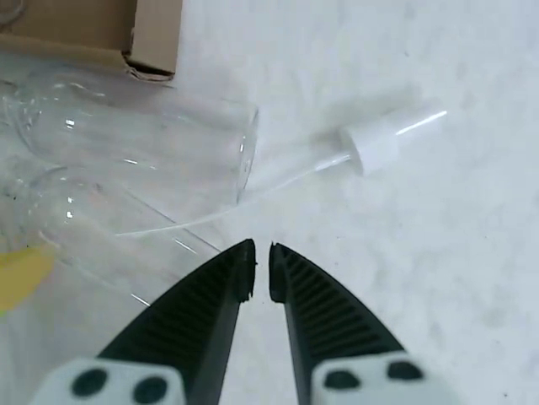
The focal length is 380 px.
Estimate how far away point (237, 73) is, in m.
0.178
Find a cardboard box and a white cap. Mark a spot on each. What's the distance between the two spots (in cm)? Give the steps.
Cardboard box: at (113, 25), depth ≈ 18.5 cm
White cap: at (373, 143), depth ≈ 17.4 cm
Gap in the image plane ≈ 13.7 cm
Depth gap = 18.5 - 17.4 = 1.1 cm
Distance = √(gap in the image plane² + depth gap²) = √(13.7² + 1.1²) = 13.7 cm
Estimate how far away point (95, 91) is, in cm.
18.1
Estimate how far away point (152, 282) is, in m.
0.197
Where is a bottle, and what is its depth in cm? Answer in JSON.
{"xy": [177, 148], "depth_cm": 18.2}
